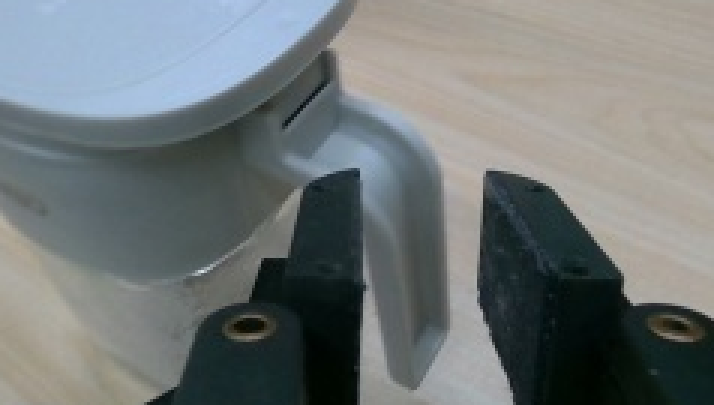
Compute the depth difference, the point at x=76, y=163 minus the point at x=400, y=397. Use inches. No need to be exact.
About -3 inches.
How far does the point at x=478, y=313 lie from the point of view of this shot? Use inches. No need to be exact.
Around 8 inches.
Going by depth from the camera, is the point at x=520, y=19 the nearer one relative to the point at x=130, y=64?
No.
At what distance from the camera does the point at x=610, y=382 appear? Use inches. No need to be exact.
Approximately 3 inches.
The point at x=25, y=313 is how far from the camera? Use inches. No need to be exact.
8 inches or so.
